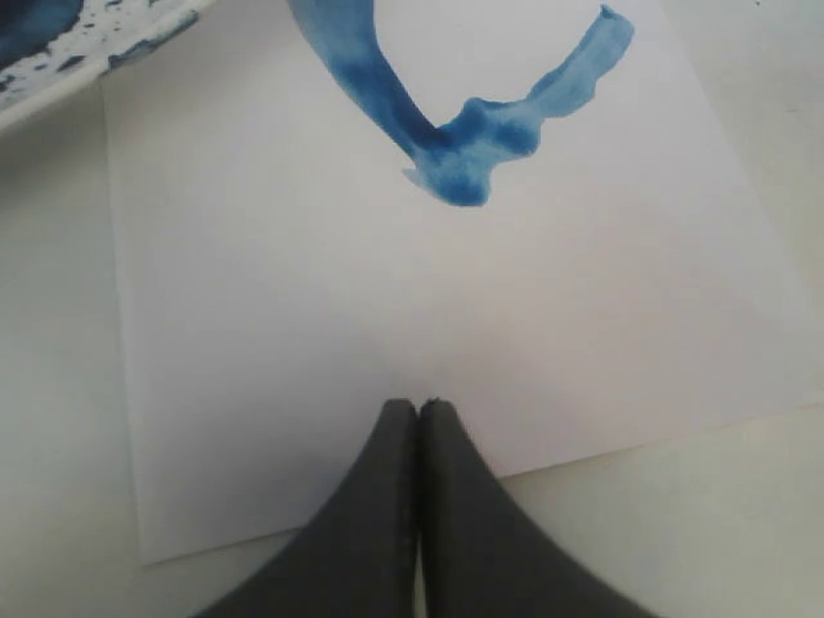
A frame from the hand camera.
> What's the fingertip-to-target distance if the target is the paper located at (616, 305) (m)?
My estimate: 0.079 metres.
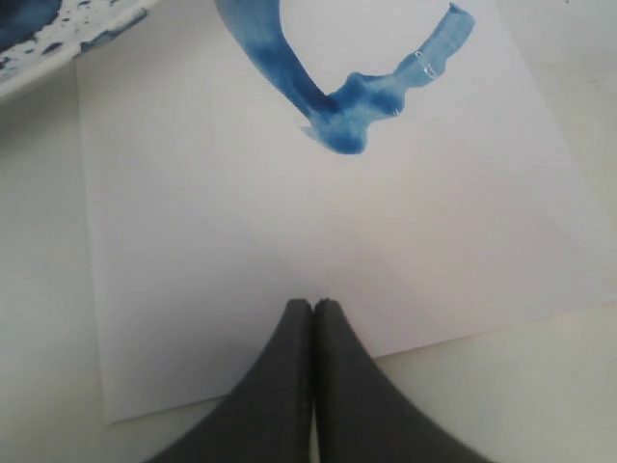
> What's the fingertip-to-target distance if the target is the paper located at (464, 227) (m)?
My estimate: 0.081 metres.
